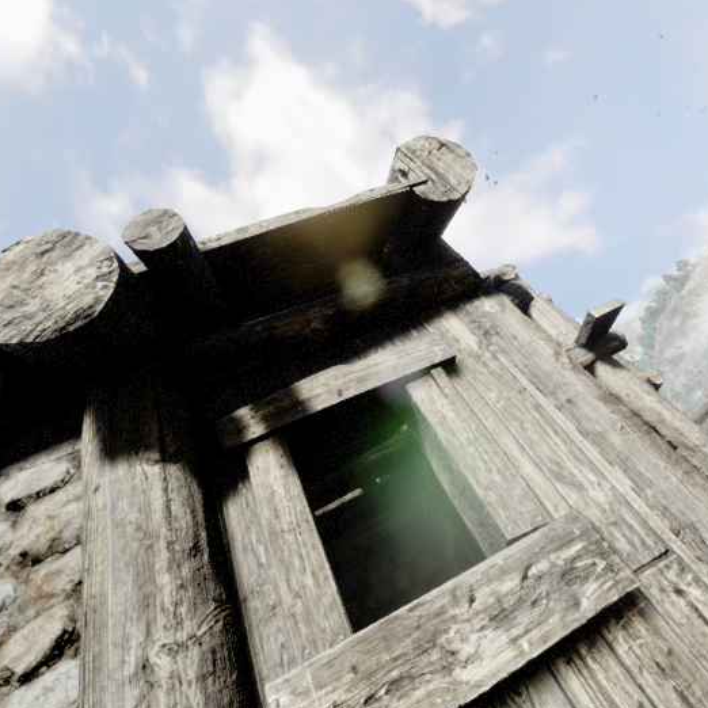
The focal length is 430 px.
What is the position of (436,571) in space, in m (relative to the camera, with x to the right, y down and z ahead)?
(1.15, 2.96, 6.14)

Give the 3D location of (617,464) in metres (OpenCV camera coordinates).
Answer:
(1.25, 0.51, 2.02)

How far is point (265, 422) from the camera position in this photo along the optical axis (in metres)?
2.34

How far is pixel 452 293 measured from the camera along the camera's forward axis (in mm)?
2895

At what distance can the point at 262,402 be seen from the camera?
243 centimetres

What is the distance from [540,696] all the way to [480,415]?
44.6 inches

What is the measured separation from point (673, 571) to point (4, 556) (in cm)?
278

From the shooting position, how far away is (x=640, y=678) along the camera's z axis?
155 centimetres

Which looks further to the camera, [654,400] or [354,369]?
[654,400]

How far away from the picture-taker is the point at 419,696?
1.53 meters

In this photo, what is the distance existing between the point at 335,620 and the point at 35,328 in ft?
5.54

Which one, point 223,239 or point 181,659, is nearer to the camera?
point 181,659

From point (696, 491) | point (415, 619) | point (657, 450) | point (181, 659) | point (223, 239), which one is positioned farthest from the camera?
point (223, 239)

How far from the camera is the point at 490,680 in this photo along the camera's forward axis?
60.2 inches

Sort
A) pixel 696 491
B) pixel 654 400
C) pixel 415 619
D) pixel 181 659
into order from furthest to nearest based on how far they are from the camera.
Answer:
pixel 654 400 → pixel 696 491 → pixel 415 619 → pixel 181 659

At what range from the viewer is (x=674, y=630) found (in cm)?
163

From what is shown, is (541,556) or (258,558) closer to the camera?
(541,556)

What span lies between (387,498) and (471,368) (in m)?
3.45

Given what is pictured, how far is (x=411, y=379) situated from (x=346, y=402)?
0.40m

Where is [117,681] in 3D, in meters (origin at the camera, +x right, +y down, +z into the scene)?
(-0.75, 1.04, 1.52)

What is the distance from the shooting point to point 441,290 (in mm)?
2871

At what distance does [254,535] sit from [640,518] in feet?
5.61

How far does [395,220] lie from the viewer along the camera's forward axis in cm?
294
